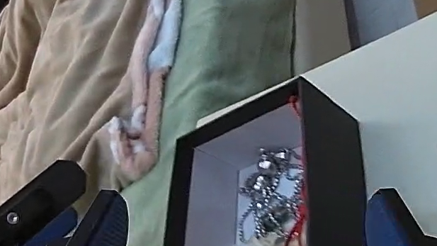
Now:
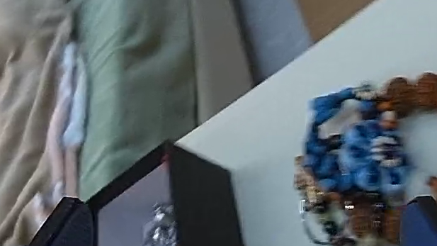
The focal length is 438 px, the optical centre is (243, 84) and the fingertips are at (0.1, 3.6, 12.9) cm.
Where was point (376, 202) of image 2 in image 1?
out of view
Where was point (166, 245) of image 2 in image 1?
[269, 198]
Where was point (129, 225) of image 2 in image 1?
[228, 168]
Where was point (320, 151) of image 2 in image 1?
out of view
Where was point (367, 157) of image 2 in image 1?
out of view
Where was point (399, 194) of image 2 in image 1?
out of view
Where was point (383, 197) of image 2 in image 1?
out of view
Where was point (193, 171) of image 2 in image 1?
[323, 116]
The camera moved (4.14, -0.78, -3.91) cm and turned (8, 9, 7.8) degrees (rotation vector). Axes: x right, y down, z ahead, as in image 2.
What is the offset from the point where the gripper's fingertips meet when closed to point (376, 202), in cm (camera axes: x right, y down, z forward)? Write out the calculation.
Same point in image 1: out of view, so can't triangulate
Depth: about 18.2 cm
Right of the camera: about 5.8 cm
Down from the camera: about 5.2 cm
From the fingertips = (right, down, depth) - fingertips = (5.8, 5.2, 18.2) - (0.1, 3.6, 12.9) = (5.7, 1.6, 5.3) cm
If I closed now, would that point be between the fingertips? no
